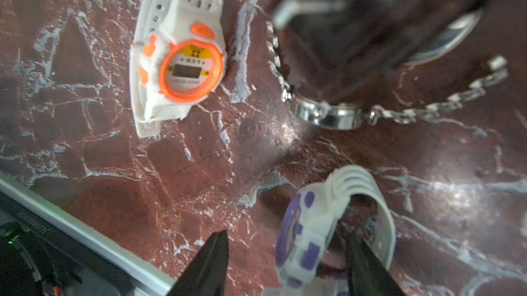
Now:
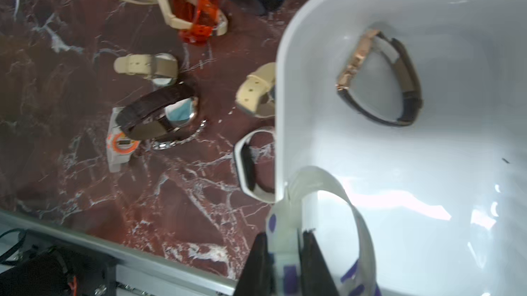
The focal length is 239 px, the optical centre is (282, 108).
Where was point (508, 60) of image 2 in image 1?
out of view
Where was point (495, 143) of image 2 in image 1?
out of view
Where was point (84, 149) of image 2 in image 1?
[70, 59]
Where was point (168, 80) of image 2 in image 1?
out of view
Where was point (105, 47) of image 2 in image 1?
out of view
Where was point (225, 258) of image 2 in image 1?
out of view
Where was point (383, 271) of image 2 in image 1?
out of view
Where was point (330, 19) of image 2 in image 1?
out of view
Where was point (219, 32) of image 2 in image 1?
out of view
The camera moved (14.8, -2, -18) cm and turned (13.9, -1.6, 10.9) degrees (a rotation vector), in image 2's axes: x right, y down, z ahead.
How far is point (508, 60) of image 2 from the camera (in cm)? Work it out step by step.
Match in image 1: out of view, so can't triangulate
Depth ≈ 15.5 cm
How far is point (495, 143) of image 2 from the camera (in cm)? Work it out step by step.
Match in image 1: out of view, so can't triangulate
Depth ≈ 16.8 cm
